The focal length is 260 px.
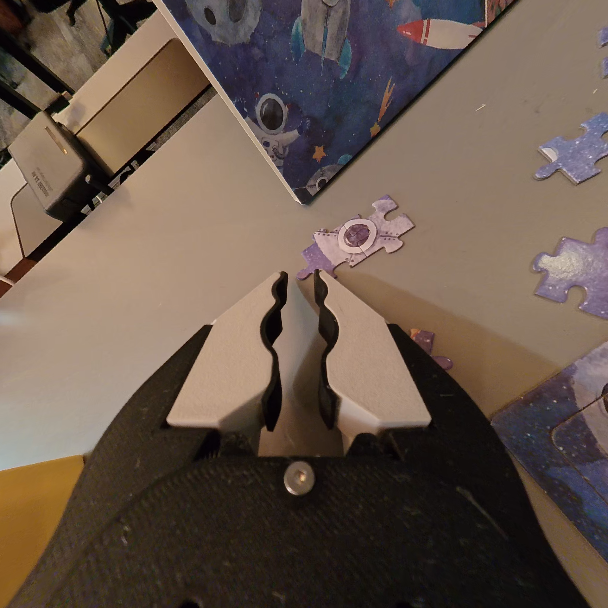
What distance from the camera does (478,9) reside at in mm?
146

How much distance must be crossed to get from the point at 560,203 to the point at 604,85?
0.07 meters

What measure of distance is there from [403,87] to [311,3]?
68 millimetres

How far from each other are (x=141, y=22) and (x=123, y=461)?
7.559ft

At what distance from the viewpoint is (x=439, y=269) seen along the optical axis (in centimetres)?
13.5

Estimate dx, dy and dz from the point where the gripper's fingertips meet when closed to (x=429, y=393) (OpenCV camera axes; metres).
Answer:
(0.035, 0.039, -0.081)

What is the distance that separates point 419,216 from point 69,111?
0.40 metres

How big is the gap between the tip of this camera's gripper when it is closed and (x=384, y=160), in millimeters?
91

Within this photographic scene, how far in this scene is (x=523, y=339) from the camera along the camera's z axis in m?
0.12

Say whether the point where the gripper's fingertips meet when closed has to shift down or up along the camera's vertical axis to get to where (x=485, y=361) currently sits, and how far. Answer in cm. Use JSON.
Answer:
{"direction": "down", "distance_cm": 4.1}

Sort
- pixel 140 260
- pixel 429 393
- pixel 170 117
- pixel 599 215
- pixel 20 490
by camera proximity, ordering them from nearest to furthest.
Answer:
pixel 429 393
pixel 599 215
pixel 20 490
pixel 140 260
pixel 170 117

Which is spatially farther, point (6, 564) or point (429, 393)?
point (6, 564)

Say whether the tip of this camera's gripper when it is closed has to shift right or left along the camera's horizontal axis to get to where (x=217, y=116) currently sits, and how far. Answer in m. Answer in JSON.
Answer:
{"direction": "left", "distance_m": 0.074}

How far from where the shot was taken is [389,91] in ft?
0.49

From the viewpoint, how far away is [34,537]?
0.443ft

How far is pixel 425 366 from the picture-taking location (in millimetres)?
80

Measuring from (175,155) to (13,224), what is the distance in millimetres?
213

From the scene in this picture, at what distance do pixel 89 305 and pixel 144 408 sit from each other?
19.9cm

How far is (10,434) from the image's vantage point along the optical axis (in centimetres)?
20.4

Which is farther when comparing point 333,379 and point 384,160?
point 384,160

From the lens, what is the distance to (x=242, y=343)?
0.09 metres

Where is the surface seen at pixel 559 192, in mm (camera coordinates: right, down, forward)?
(127, -55, 127)

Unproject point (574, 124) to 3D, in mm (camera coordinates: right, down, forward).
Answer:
(139, -92, 131)

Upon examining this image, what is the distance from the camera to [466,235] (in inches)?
5.32

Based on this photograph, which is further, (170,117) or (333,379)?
(170,117)

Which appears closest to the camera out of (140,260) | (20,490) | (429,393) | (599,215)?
(429,393)

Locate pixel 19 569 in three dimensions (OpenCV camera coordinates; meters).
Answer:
(-0.139, 0.130, 0.125)
